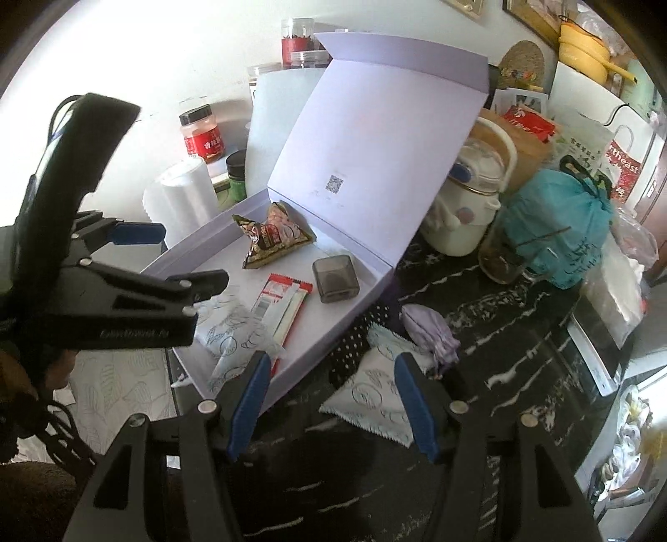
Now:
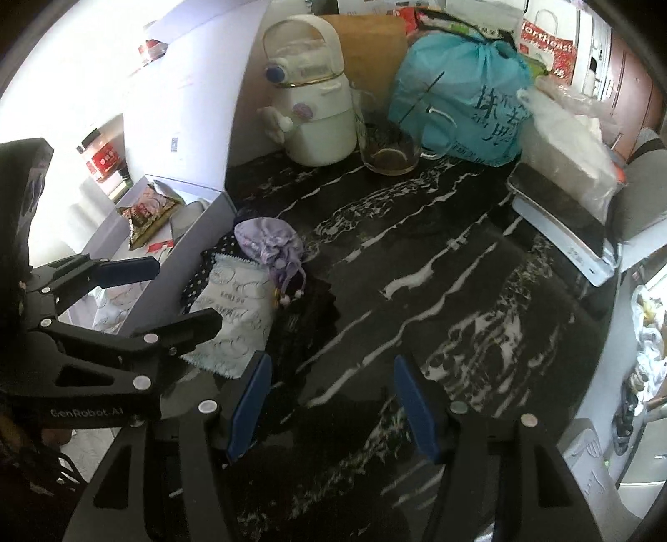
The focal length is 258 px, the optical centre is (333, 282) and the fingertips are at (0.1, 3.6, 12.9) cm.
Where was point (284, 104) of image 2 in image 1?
[454, 201]
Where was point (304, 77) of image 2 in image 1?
[481, 188]
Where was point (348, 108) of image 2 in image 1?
[491, 220]
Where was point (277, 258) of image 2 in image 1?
[448, 354]
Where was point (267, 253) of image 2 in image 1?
[443, 349]
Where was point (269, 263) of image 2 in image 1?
[442, 356]
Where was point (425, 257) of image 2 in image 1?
[512, 360]
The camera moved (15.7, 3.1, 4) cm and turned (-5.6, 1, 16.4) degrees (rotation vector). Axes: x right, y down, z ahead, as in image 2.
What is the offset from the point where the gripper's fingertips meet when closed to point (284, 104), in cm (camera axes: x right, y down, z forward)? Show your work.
Match in image 1: (454, 201)
Lens distortion: too large to triangulate
Estimated depth: about 22.5 cm
Right of the camera: about -5.2 cm
Down from the camera: about -19.2 cm
Offset = (right, down, depth) - fingertips = (-5.2, -19.2, 22.5) - (0.1, 3.6, 12.9) = (-5.3, -22.8, 9.6) cm
If I closed now, would that point be between the fingertips? no
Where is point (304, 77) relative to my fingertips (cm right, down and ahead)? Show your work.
Match in image 1: (481, 188)
Lens distortion: too large to triangulate
Estimated depth: about 19.9 cm
Right of the camera: about -2.9 cm
Down from the camera: about -20.9 cm
Offset = (right, down, depth) - fingertips = (-2.9, -20.9, 19.9) - (0.1, 3.6, 12.9) = (-3.0, -24.5, 7.0) cm
If I closed now, would that point be between the fingertips? no
